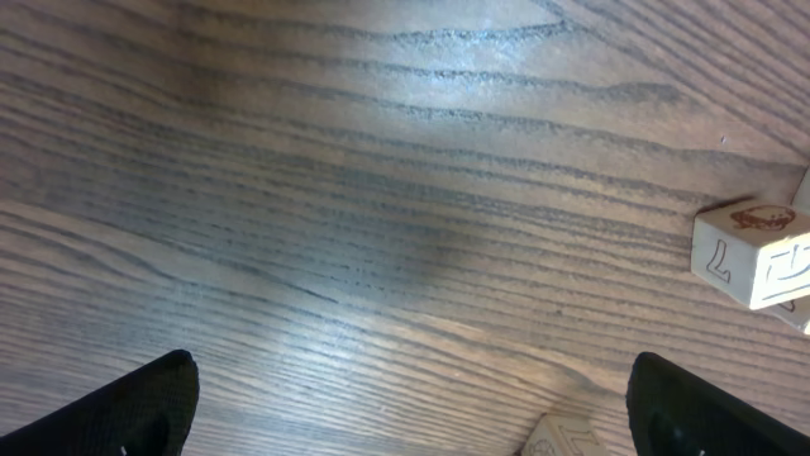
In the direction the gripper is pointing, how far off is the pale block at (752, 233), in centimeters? 6.6 cm
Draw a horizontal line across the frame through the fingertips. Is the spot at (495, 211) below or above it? above
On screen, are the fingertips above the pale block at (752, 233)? no
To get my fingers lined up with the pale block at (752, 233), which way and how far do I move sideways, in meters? 0.130 m right
